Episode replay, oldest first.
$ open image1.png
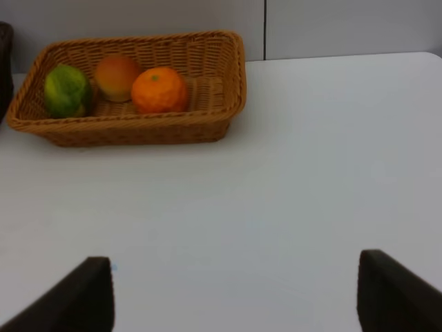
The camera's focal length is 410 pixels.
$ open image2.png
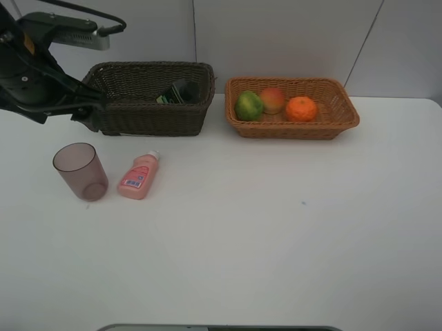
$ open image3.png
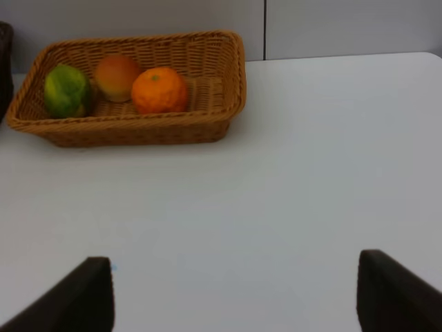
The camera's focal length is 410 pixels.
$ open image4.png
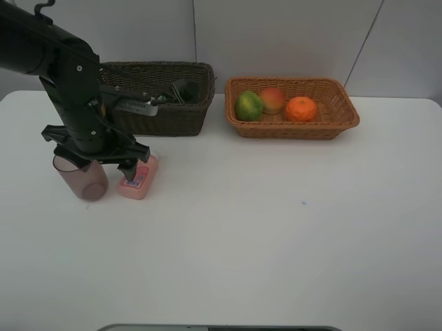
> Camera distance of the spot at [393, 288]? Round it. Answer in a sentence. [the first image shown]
The estimated depth of the spot at [393, 288] from the camera is 0.11m.
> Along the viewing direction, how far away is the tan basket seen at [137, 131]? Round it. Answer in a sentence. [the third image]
The z-distance from the camera to the tan basket seen at [137, 131] is 0.52m.
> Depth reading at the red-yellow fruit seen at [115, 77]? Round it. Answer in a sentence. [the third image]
The camera sees the red-yellow fruit seen at [115, 77] at a depth of 0.59m.
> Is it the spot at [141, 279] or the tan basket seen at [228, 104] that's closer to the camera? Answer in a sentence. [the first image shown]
In the depth comparison of the spot at [141, 279] and the tan basket seen at [228, 104], the closer one is the spot at [141, 279].
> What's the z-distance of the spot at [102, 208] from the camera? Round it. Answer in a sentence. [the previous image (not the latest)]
The camera depth at the spot at [102, 208] is 0.49m.
